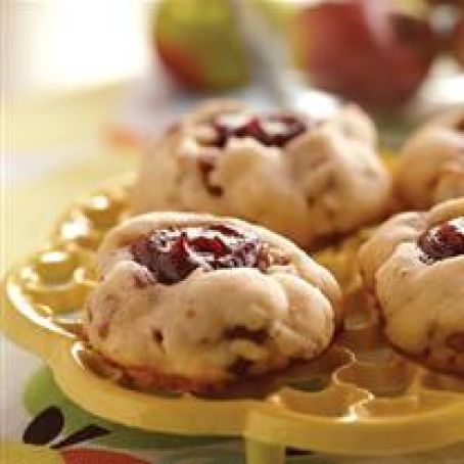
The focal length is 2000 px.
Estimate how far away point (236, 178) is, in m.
0.408
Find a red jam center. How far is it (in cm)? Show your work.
Pixel: (195, 250)
Edge pixels: (133, 256), (261, 245)
Apparent size = √((261 − 133)² + (256 − 245)²) = 128 px
True size ≈ 2.3 cm
Distance from the camera = focal length × true size ÷ apparent size = 2000 × 2.3 ÷ 128 = 35.9 cm
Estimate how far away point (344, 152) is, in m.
0.416
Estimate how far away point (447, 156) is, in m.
0.416
